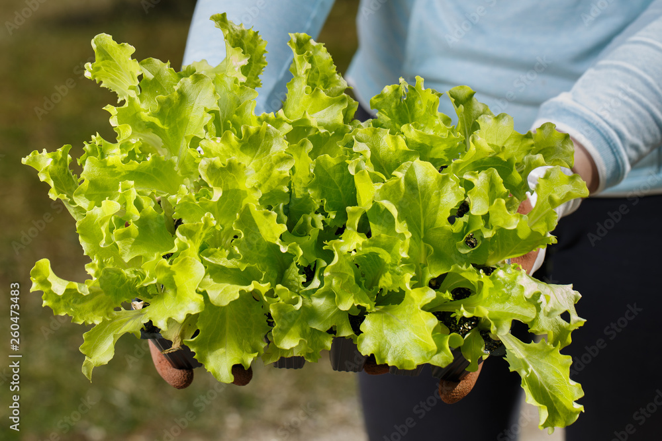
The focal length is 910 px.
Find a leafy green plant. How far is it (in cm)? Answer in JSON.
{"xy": [309, 221], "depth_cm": 76.3}
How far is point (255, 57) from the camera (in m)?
0.864
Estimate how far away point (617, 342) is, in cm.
105.8
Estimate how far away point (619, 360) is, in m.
1.062
